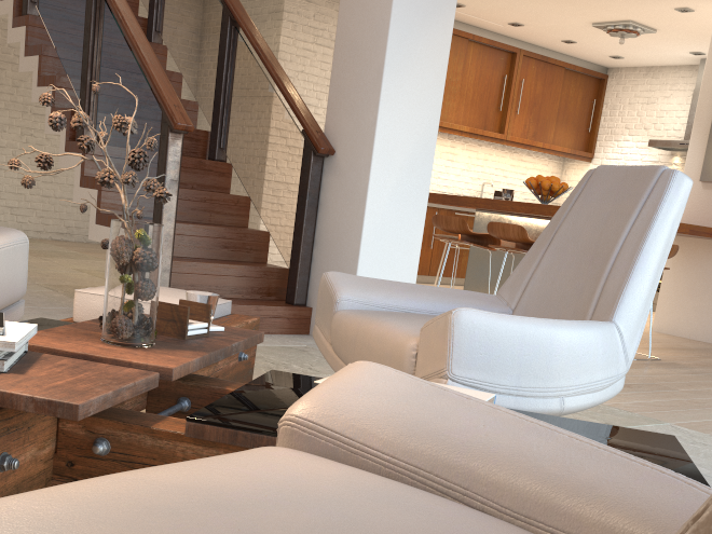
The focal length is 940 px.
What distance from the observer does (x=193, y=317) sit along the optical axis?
241 cm

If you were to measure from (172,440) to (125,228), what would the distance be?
0.54m

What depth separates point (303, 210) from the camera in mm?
5370

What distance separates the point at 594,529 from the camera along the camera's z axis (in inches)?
39.2

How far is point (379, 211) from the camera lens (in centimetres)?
517

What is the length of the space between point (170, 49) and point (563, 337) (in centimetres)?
477

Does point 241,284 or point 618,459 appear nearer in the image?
point 618,459

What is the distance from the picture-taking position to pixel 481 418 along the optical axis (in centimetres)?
123

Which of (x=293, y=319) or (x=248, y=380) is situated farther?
(x=293, y=319)

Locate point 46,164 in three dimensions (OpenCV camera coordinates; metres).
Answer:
(-0.71, -0.23, 2.18)

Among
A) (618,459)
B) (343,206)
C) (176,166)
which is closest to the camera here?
(618,459)

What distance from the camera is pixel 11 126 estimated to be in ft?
31.7

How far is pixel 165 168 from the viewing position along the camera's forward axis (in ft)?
15.7

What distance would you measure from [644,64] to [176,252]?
26.8 feet

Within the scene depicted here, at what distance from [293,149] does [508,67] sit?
20.8 feet

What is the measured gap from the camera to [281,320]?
5.28 metres

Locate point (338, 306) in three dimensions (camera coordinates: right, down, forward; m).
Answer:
(-0.06, 0.14, 3.18)

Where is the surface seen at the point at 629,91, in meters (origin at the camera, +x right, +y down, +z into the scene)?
(3.34, -2.11, 12.12)

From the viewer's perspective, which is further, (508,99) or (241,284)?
(508,99)

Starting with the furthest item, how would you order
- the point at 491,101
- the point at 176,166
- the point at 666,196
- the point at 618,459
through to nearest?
1. the point at 491,101
2. the point at 176,166
3. the point at 666,196
4. the point at 618,459

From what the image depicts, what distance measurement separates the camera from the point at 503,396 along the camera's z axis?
2.51m

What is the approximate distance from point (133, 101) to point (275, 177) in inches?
37.2

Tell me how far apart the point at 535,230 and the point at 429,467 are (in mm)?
5877
